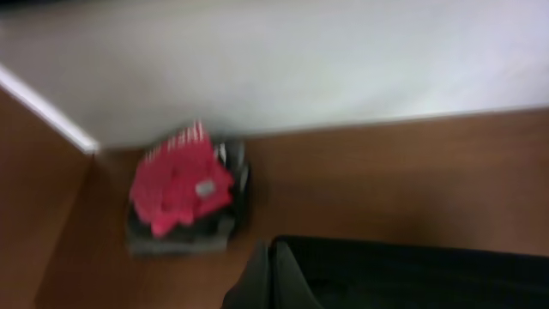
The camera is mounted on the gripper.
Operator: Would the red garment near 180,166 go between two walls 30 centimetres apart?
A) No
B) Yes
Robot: B) Yes
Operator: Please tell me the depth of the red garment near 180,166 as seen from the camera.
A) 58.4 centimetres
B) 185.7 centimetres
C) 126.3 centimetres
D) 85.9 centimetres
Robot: A) 58.4 centimetres
